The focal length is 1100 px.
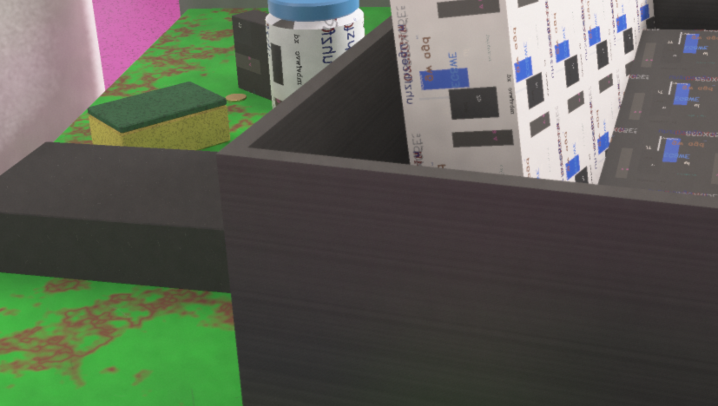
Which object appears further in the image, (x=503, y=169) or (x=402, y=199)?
(x=503, y=169)

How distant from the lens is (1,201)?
76.2cm

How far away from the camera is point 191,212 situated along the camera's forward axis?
0.733m

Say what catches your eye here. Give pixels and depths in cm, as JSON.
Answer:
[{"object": "sponge", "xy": [162, 119], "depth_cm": 92.8}]

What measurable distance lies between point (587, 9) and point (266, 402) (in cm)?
29.0

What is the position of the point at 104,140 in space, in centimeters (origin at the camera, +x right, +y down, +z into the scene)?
(-21.7, -5.4, 94.2)

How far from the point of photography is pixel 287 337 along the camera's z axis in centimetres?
52.5

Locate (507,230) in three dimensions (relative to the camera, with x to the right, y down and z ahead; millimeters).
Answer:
(62, 11, 459)

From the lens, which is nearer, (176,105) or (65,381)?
(65,381)

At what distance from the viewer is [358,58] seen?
621 millimetres

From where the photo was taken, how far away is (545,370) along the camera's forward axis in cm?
48.1

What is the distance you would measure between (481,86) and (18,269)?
386 mm

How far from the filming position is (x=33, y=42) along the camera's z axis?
49.92 inches

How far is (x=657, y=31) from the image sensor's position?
0.749 m

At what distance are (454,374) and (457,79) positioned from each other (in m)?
0.144

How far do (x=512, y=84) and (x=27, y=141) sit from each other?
0.855 m

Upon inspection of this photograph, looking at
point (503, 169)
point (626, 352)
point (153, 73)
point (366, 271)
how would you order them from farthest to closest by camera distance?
point (153, 73)
point (503, 169)
point (366, 271)
point (626, 352)

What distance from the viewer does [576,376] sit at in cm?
47.6
